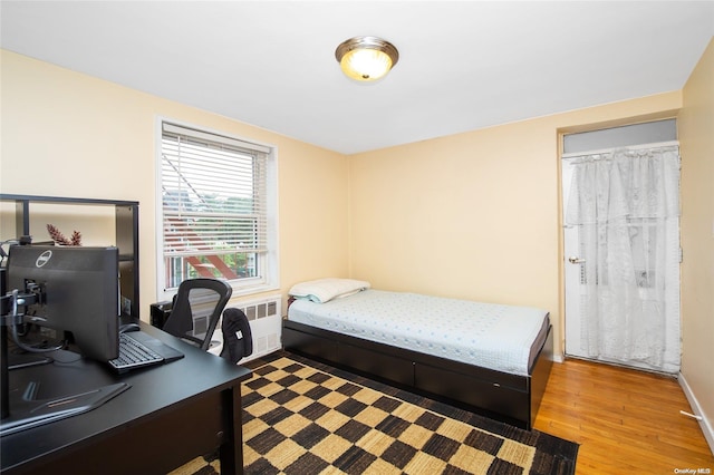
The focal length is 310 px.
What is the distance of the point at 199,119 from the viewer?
2811 millimetres

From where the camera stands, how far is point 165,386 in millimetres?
1058

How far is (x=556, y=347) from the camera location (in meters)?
3.08

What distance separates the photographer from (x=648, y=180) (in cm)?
274

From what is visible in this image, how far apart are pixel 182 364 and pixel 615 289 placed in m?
3.45

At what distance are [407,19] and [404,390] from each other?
259 cm

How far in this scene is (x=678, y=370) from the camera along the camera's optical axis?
8.66 feet

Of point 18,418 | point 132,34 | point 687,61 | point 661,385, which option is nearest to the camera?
point 18,418

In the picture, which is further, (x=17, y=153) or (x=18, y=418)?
(x=17, y=153)

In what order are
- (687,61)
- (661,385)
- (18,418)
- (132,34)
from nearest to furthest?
(18,418) → (132,34) → (687,61) → (661,385)

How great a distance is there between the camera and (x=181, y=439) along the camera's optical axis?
1038 millimetres

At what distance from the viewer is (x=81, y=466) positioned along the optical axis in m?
0.84

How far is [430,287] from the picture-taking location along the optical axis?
148 inches

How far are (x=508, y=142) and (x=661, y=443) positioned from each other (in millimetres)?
2613

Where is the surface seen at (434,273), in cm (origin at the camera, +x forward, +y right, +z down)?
(373, 93, 43)

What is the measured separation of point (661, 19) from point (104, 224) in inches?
146

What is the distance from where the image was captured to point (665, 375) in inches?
107

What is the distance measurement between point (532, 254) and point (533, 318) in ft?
2.40

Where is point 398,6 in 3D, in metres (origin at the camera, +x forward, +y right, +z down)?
(1.55, 0.21, -1.15)

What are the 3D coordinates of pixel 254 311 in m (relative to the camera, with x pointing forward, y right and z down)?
(3.18, -1.04, 0.76)

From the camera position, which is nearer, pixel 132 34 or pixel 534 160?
pixel 132 34

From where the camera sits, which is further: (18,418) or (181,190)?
(181,190)

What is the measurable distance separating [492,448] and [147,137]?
329cm
